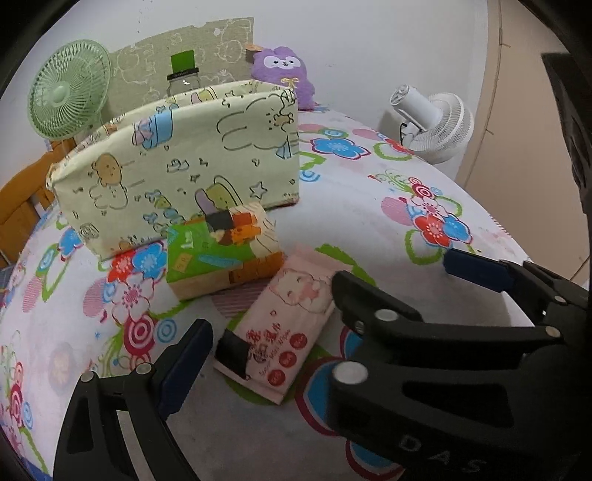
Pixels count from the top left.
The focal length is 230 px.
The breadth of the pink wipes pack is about 40 mm.
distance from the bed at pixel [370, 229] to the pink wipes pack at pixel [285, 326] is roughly 105 mm
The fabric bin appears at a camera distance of 130 mm.
